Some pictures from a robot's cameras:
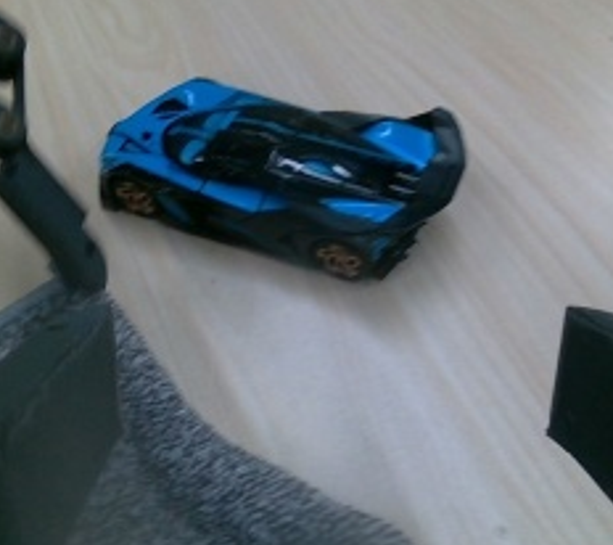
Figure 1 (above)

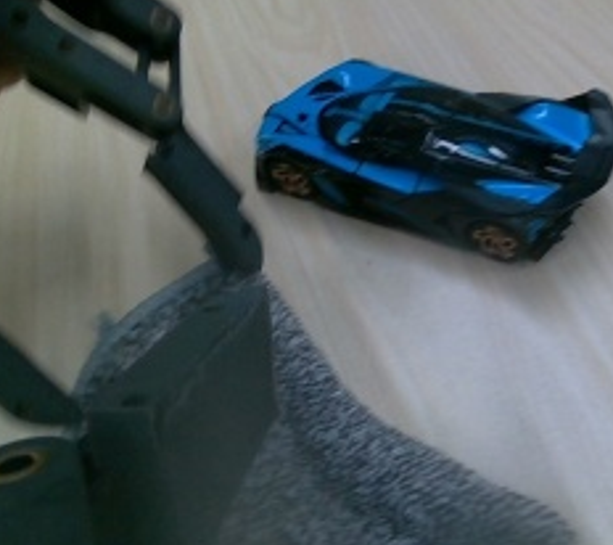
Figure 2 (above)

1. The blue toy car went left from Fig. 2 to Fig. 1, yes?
yes
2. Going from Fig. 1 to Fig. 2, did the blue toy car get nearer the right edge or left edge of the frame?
right edge
